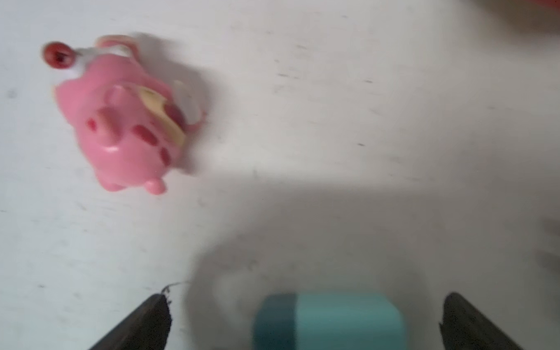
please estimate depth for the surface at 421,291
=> 0.105 m
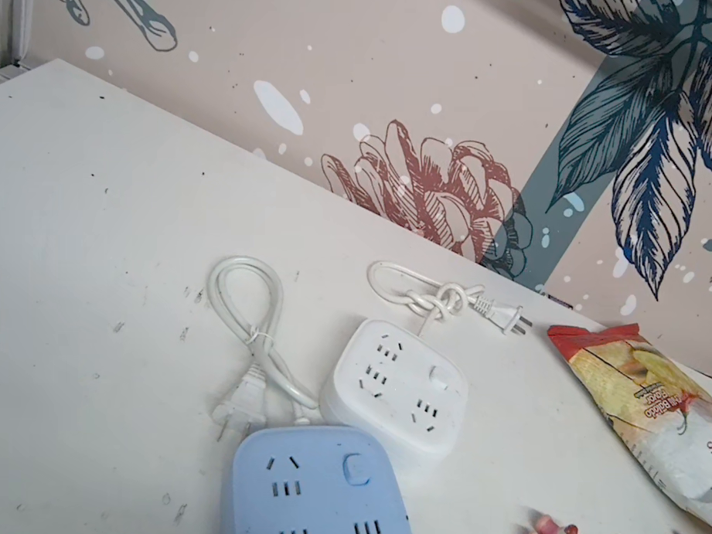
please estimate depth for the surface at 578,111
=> 0.528 m
